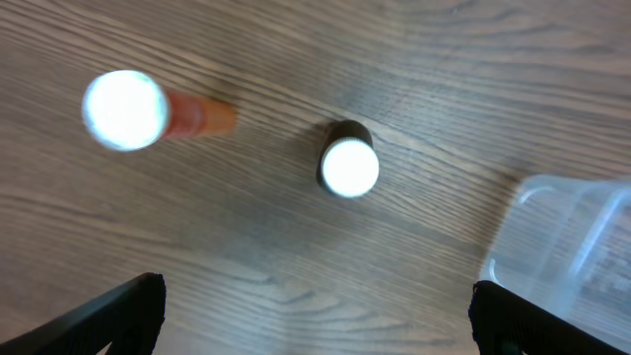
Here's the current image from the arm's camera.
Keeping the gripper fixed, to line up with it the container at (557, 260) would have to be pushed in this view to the left.
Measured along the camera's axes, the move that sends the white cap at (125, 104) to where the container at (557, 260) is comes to 0.297 meters right, 0.105 meters down and 0.148 meters forward.
